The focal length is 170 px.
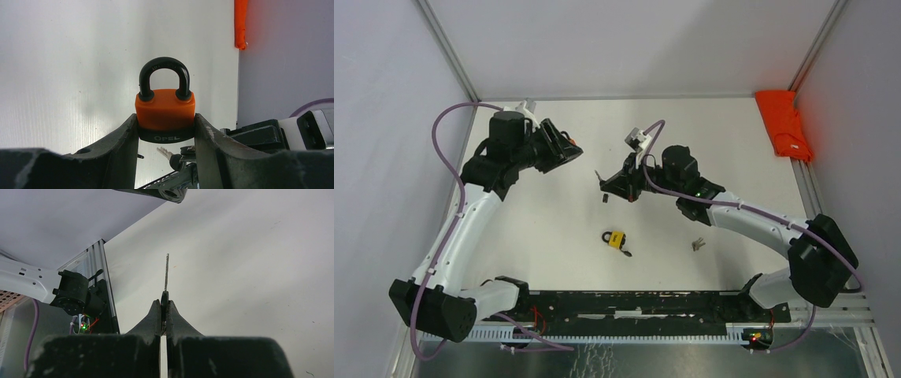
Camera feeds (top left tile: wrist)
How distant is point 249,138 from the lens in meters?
0.219

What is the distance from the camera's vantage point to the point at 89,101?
356mm

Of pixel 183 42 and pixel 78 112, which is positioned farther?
pixel 183 42

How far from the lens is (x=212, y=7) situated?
0.617 m

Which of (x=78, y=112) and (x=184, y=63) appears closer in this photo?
(x=78, y=112)

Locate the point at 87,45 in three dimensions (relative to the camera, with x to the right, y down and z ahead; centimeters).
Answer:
(-16.9, -10.0, 34.4)

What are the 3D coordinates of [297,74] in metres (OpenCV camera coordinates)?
(0.522, -0.084, 0.689)

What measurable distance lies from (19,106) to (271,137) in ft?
1.264

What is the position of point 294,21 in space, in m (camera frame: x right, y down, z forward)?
(0.506, -0.297, 0.682)

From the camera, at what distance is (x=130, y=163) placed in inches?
4.04

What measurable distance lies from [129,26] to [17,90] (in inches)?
9.97

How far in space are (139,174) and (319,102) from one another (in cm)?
70.7

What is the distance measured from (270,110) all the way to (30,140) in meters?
0.852

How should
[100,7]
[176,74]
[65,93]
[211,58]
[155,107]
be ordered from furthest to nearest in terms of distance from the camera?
[211,58] → [176,74] → [100,7] → [65,93] → [155,107]

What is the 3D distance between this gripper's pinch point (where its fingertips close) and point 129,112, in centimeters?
29.0

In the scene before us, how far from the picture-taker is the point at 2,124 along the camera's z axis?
0.887ft

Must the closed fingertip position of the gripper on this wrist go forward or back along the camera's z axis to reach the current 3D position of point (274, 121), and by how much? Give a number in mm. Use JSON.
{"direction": "forward", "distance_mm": 68}

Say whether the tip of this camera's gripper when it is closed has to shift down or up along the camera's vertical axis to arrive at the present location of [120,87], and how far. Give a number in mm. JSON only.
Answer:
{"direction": "up", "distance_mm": 36}

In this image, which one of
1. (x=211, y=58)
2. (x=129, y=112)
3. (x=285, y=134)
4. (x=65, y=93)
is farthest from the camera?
(x=211, y=58)

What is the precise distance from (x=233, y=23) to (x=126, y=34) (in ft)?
1.698

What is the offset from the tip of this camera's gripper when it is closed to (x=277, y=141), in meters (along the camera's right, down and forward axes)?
(0.130, 0.037, 0.053)

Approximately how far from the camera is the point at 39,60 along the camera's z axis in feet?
0.967

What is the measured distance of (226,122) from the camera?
2.442 feet

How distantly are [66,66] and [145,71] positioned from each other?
28.7 centimetres

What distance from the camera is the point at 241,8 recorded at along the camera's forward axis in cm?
73.0

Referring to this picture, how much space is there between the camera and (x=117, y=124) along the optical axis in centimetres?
40.1

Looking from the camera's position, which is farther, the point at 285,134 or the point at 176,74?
the point at 176,74
